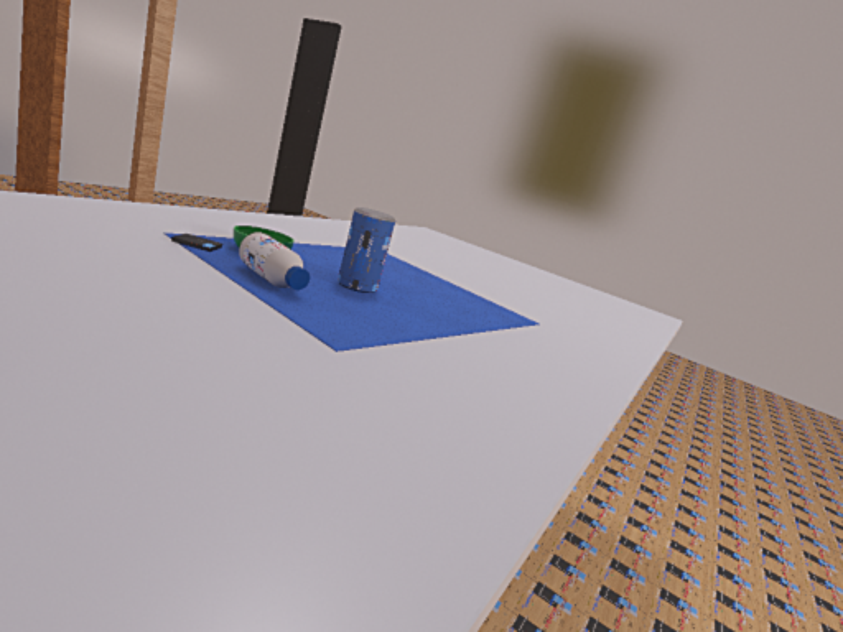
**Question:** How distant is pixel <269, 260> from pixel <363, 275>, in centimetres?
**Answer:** 15

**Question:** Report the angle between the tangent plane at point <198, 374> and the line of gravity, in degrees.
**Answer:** 90

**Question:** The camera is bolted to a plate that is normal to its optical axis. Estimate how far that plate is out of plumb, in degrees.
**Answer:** 16

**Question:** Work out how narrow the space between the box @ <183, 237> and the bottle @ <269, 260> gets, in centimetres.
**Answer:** 6

